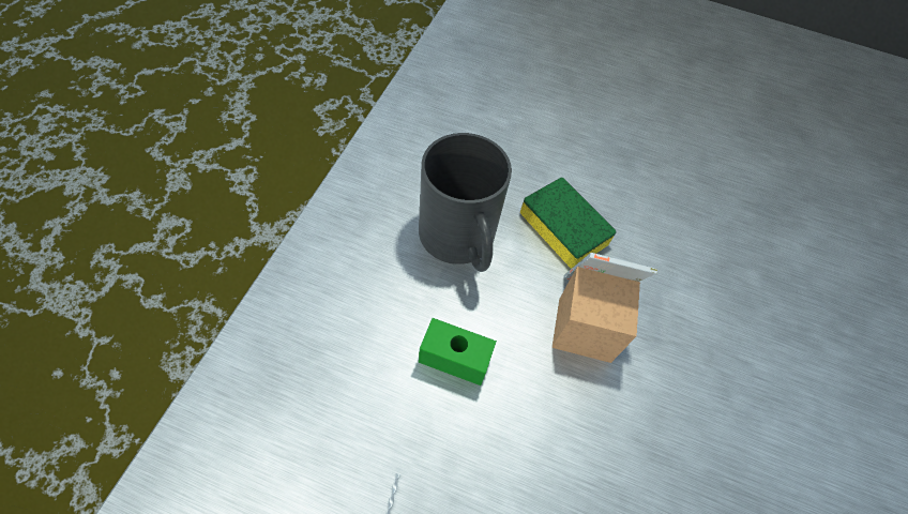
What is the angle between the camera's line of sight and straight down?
31°

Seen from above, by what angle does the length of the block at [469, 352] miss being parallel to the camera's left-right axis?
20°

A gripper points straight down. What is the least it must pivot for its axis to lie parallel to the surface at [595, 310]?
90°

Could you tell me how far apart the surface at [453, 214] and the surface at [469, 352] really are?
12.5 centimeters

